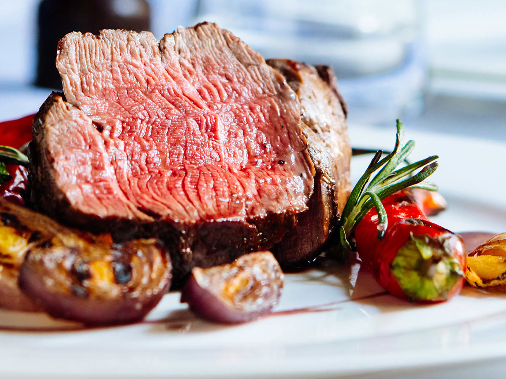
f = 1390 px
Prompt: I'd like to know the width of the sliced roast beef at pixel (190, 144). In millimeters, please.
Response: Maybe 74 millimeters.

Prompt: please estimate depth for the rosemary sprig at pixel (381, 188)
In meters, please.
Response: Looks like 0.34 meters.

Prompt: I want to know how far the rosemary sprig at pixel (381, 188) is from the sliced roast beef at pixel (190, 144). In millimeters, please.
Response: About 48 millimeters.

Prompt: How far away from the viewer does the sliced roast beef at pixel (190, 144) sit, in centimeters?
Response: Close to 33 centimeters.

